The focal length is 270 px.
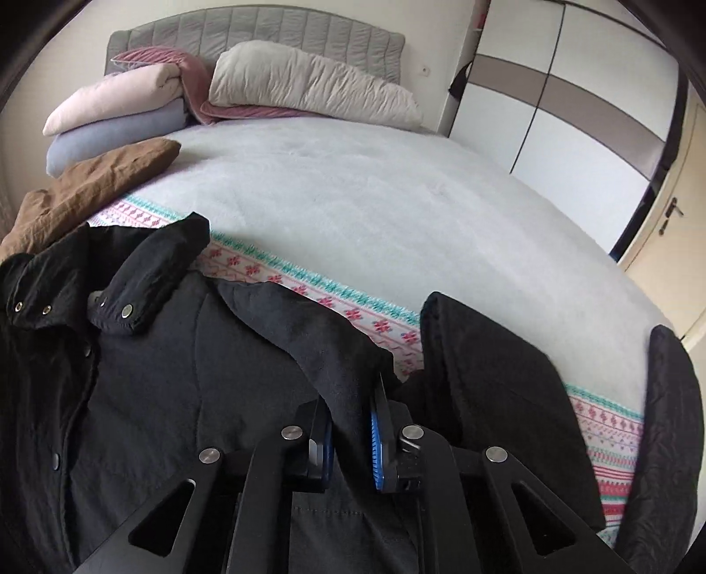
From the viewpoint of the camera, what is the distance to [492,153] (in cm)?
148.0

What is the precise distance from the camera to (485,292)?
24.8 cm

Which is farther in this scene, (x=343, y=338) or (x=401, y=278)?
(x=401, y=278)

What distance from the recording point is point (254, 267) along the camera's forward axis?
0.723 ft

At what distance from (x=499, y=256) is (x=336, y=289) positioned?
22.1cm

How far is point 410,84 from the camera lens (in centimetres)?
137.6

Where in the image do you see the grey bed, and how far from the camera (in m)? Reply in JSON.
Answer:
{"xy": [374, 212], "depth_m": 0.324}

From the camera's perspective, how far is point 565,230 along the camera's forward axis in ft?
1.568

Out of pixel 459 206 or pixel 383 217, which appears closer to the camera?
pixel 383 217

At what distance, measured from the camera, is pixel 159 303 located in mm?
164

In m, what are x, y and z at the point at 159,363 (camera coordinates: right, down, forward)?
(-0.125, 0.036, 0.139)

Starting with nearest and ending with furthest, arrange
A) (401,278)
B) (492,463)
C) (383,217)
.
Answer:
(492,463) < (401,278) < (383,217)

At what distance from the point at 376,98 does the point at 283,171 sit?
2.576 ft

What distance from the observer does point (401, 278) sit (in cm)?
23.9

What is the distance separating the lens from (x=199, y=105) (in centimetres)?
65.5

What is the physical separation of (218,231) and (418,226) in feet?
0.756

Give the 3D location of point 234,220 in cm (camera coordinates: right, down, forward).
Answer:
(-13.3, -9.4, 26.7)

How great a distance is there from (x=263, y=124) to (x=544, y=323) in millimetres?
907
